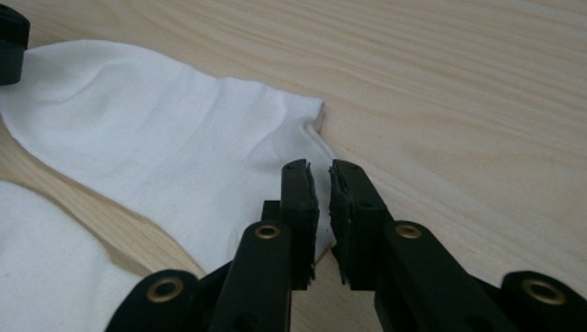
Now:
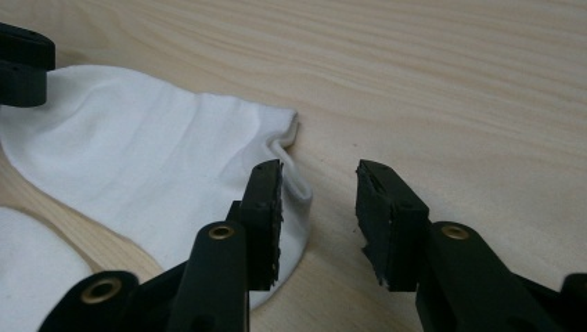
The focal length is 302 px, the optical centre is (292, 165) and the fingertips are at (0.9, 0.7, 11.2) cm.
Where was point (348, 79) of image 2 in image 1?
[370, 75]
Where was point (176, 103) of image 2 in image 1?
[197, 85]
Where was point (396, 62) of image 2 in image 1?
[416, 64]
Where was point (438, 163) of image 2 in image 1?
[459, 158]
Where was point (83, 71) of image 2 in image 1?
[95, 46]
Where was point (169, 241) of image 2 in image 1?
[192, 221]
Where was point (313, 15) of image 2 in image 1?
[334, 14]
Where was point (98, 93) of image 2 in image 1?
[111, 70]
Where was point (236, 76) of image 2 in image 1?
[258, 64]
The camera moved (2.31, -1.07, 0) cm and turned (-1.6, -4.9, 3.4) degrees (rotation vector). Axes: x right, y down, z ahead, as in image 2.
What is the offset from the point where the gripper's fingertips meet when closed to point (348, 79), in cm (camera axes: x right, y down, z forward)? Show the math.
In image 1: (370, 75)
Lens distortion: small
Corrected for the turn = (370, 75) rotated by (1.6, 4.9, -3.4) degrees = (393, 58)
Shift in x = 393 − 348 = 45 px
Pixels from centre = 393 − 292 = 101 px
Depth = (focal length × move right − pixels from centre × move ahead) / shift = (302 × 2.31 − 101 × 0) / 45 = (697.62 − 0) / 45 = 697.62 / 45 = 15.5 cm
Right of the camera = (x − centre x) × depth / focal length = (348 − 292) × 15.5 / 302 = 2.9 cm
Down from the camera = (y − centre y) × depth / focal length = (79 − 165) × 15.5 / 302 = -4.4 cm
Offset = (right, down, depth) − fingertips = (2.9, -4.4, 15.5) − (0.9, 0.7, 11.2) = (2.0, -5.1, 4.3) cm
Would closing now pinch that exact spot? no
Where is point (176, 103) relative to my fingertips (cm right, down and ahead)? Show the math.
In image 1: (197, 85)
Lens distortion: small
Corrected for the turn = (197, 85) rotated by (1.6, 4.9, -3.4) degrees = (219, 83)
Shift in x = 219 − 176 = 43 px
Pixels from centre = 219 − 292 = -73 px
Depth = (focal length × move right − pixels from centre × move ahead) / shift = (302 × 2.31 − (-73) × 0) / 43 = (697.62 − 0) / 43 = 697.62 / 43 = 16.2 cm
Right of the camera = (x − centre x) × depth / focal length = (176 − 292) × 16.2 / 302 = -6.2 cm
Down from the camera = (y − centre y) × depth / focal length = (103 − 165) × 16.2 / 302 = -3.3 cm
Offset = (right, down, depth) − fingertips = (-6.2, -3.3, 16.2) − (0.9, 0.7, 11.2) = (-7.1, -4.0, 5.0) cm
Would closing now pinch that exact spot? no
